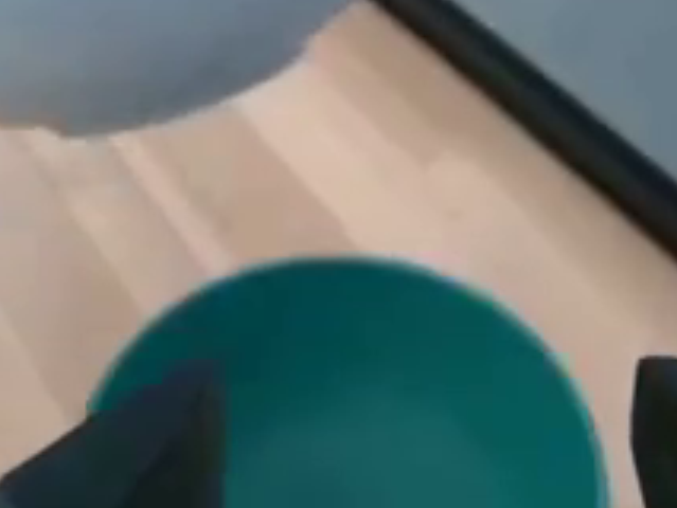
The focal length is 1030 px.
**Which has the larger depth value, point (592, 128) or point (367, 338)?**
Point (592, 128)

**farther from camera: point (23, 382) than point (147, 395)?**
Yes

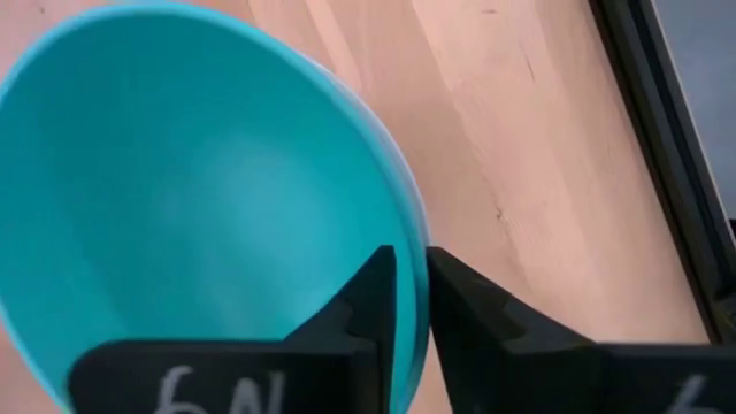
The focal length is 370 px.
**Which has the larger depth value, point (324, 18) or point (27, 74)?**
Point (324, 18)

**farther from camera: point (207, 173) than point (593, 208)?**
No

